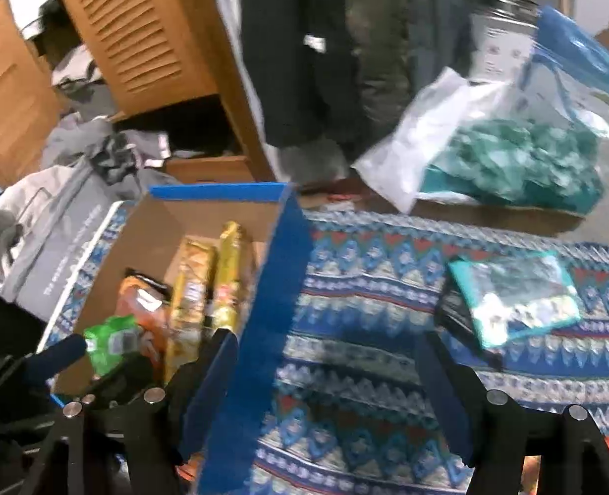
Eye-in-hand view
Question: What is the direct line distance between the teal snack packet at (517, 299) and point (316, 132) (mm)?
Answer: 458 mm.

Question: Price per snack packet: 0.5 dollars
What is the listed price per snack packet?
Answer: 0.5 dollars

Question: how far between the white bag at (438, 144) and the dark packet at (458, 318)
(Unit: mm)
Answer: 279 mm.

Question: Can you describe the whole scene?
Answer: A cluttered indoor space is seen from just behind black gripper parts at the bottom of the view. A blue-edged cardboard box holds several colourful packets, and another packet lies on the patterned cloth beside it. Behind them are clothes, plastic bags and a wooden louvred door.

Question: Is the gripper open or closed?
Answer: The gripper is open.

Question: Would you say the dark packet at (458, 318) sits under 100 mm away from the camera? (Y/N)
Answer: N.

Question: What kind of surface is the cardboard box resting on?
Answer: It is resting on a blue patterned cloth.

